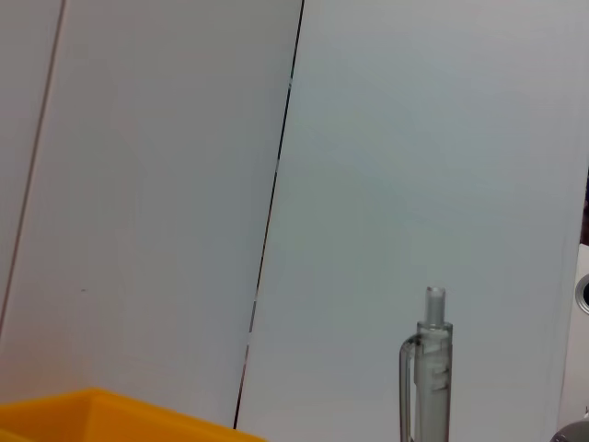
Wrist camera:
[request] What's the camera depth reading for the point at (x=431, y=263)? (in cm) Leave out the unit.
[reply] 71.4
[request] Estimate the camera's range to the point at (x=477, y=132). (in cm) Leave out the unit.
[reply] 70.8
[request] Is the point at (x=387, y=90) at less than 30 centimetres from the camera? Return a boolean.
[reply] False
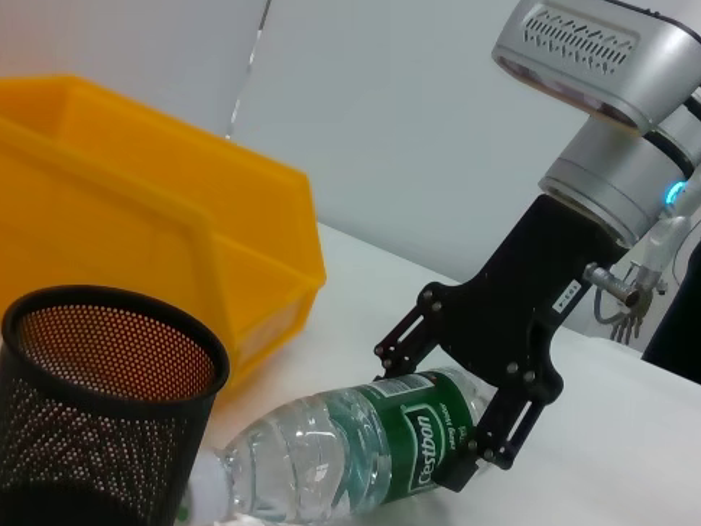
[request] What's the camera depth reading for the yellow bin located at (x=83, y=179)? (in cm) Leave out the unit.
[reply] 44.6
[request] Estimate the camera's range to the point at (x=532, y=346). (in cm) Leave out the unit.
[reply] 42.9
[request] Is the point at (x=226, y=513) at less than 90 centimetres from the camera? Return a boolean.
[reply] True
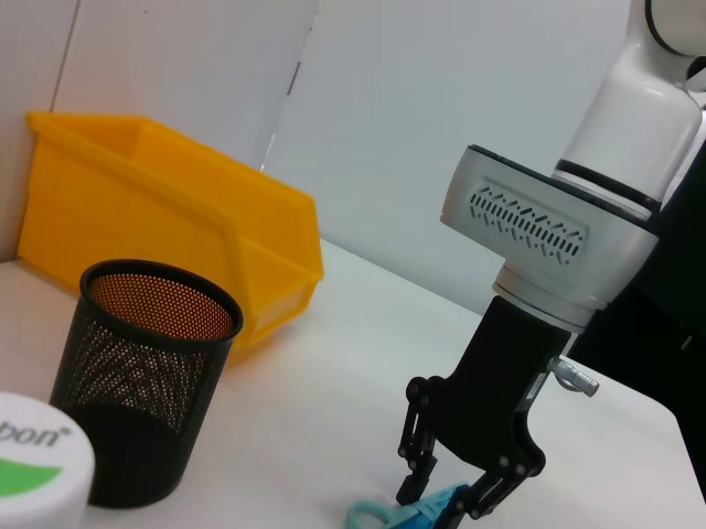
[request] What's the camera depth reading for the pen holder located at (x=142, y=381)? (in cm) Leave out the unit.
[reply] 32.5
[request] Estimate the camera's range to the point at (x=377, y=403). (in cm) Leave out the unit.
[reply] 54.5
[request] Is the point at (x=273, y=495) at less than 70 centimetres from the camera? Return a boolean.
[reply] True
